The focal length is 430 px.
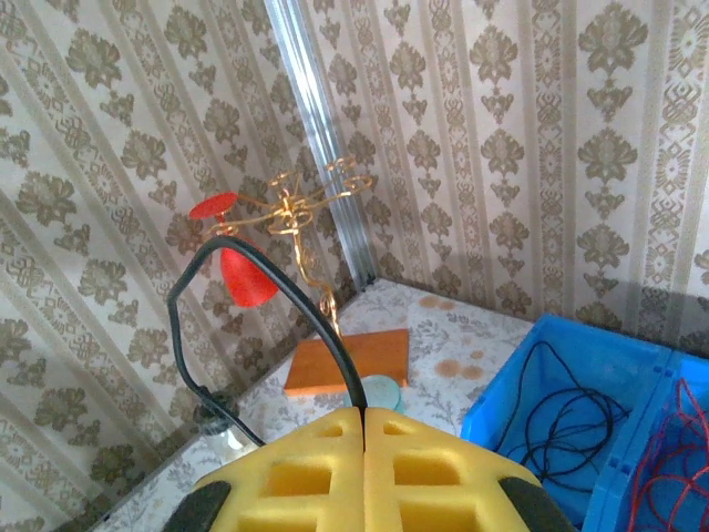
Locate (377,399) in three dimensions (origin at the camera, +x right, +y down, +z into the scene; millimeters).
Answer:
(25, 173, 558)

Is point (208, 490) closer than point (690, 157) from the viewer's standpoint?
Yes

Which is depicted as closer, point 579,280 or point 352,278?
point 579,280

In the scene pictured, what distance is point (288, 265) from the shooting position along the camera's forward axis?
87.2 centimetres

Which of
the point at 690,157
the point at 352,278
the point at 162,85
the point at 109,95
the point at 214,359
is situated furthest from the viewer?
the point at 352,278

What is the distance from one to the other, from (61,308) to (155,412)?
242 millimetres

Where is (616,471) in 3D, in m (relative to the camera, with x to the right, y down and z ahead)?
(0.242, 0.193, 0.400)

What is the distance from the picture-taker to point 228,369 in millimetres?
819

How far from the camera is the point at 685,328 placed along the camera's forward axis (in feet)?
1.945

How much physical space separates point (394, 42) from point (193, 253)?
0.465 meters

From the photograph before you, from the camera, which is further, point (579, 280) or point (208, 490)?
point (579, 280)

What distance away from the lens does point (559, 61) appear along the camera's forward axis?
51.8 centimetres

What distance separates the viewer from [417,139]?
2.388 ft

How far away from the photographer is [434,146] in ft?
2.337

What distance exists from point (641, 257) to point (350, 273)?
58.8cm

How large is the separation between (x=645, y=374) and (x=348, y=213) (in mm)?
605

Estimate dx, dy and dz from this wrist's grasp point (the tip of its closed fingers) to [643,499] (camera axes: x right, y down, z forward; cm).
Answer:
(31.3, 22.1, 37.7)

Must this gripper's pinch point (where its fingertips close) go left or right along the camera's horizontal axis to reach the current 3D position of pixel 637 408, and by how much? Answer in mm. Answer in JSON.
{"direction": "right", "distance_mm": 291}

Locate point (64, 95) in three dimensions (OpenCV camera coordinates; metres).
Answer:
(-0.379, -0.220, 0.554)

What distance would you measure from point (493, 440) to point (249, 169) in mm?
579

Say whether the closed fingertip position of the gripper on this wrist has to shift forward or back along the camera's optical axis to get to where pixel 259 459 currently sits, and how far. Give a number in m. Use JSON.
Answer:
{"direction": "back", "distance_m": 0.024}

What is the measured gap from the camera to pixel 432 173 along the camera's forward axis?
74.6 centimetres

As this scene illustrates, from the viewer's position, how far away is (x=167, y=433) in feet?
2.473

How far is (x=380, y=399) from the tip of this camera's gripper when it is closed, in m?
0.484

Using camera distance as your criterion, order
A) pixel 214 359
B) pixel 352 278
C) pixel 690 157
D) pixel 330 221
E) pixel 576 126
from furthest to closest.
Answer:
1. pixel 352 278
2. pixel 330 221
3. pixel 214 359
4. pixel 576 126
5. pixel 690 157

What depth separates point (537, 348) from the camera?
0.582 m

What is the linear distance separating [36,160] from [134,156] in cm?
12.0
